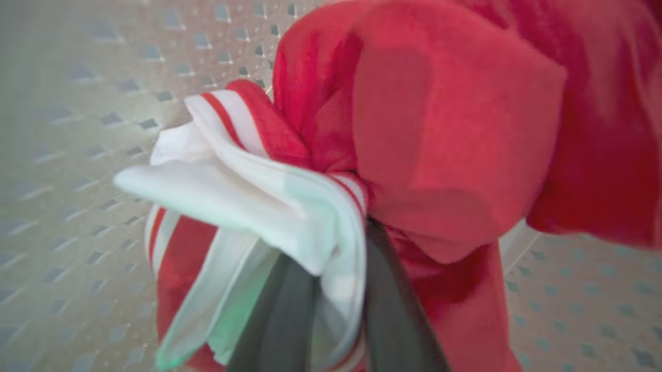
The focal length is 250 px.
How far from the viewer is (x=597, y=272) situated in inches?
5.34

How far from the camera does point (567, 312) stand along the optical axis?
13.8 centimetres

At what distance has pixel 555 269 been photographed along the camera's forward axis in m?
0.155

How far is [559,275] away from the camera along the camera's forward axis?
5.97 inches

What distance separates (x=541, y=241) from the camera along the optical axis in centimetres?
17.2

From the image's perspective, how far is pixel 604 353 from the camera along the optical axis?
0.113 meters
